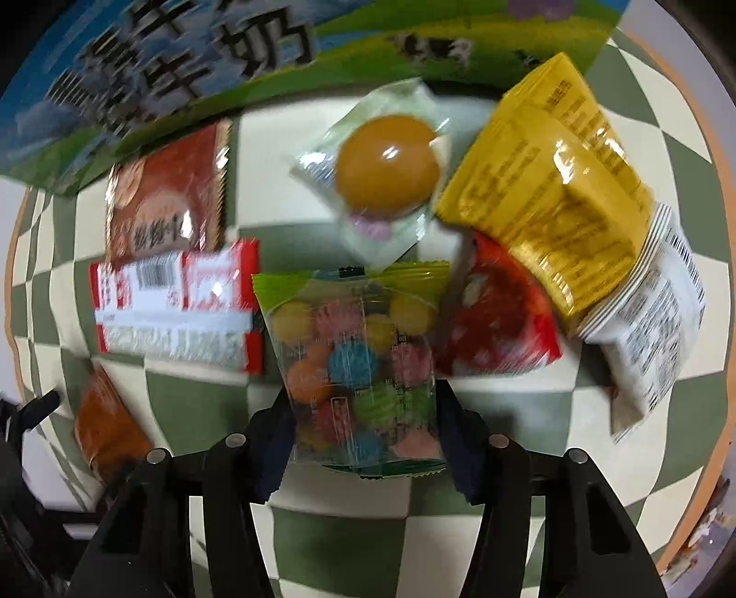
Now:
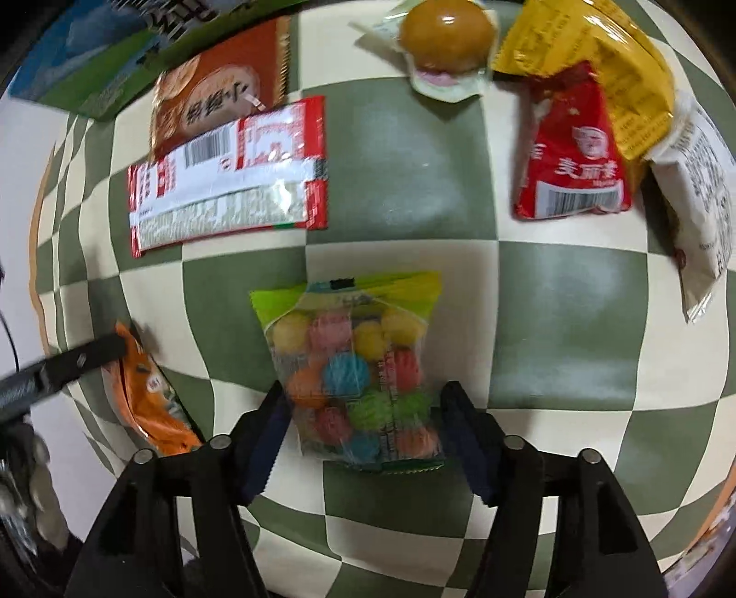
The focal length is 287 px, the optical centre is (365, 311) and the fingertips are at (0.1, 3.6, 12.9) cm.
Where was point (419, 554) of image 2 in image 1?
out of view
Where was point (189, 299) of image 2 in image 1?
[156, 406]
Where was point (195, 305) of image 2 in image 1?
[162, 412]
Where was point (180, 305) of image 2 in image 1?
[147, 407]
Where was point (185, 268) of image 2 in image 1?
[148, 376]
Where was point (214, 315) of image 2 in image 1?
[179, 425]
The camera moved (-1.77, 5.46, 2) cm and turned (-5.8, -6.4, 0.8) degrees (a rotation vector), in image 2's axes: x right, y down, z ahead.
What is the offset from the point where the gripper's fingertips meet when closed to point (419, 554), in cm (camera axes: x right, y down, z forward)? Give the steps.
Match in image 1: out of view, so can't triangulate
Depth by eye ≈ 14.2 cm
Right of the camera ≈ 3.7 cm
Down from the camera ≈ 16.9 cm
From the fingertips = (right, down, depth) − fingertips = (3.7, 16.9, 14.2) − (0.1, 3.6, 12.9) = (3.6, 13.3, 1.3) cm
Between the fingers? no
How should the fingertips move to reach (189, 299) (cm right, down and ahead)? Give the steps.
Match in image 1: (156, 406)
Lens distortion: too large to triangulate
Depth by eye ≈ 14.0 cm
Right of the camera ≈ -10.0 cm
Down from the camera ≈ -0.7 cm
From the fingertips = (right, down, depth) − fingertips = (-10.0, -0.7, 14.0) − (0.1, 3.6, 12.9) = (-10.1, -4.3, 1.1) cm
Between the fingers? no
